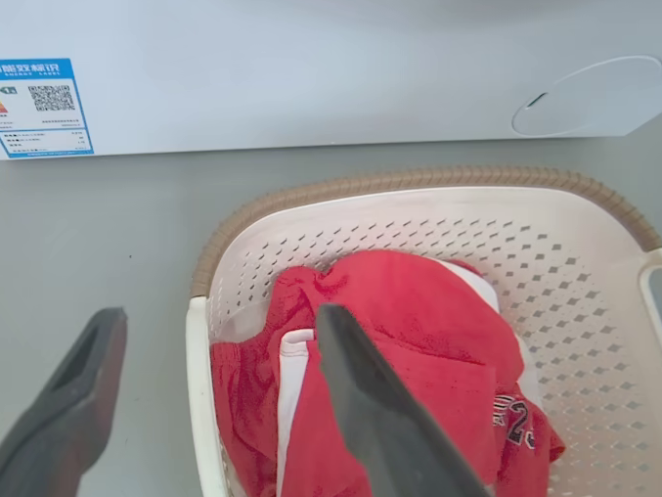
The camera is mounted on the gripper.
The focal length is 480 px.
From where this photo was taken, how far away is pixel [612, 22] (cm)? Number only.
32.3
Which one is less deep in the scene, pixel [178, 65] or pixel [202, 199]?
pixel [178, 65]
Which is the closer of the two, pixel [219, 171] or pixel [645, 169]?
pixel [219, 171]
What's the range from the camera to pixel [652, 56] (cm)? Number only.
36.8
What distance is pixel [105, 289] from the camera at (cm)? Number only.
34.5
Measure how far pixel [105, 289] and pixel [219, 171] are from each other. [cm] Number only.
13.9
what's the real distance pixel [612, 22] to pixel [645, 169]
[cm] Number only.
29.4
